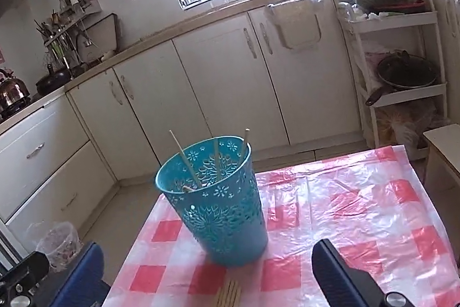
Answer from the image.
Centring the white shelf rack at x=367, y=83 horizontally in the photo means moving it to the left.
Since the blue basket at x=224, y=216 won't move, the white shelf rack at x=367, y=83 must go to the left in the image to meet it.
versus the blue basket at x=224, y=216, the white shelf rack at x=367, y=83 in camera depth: farther
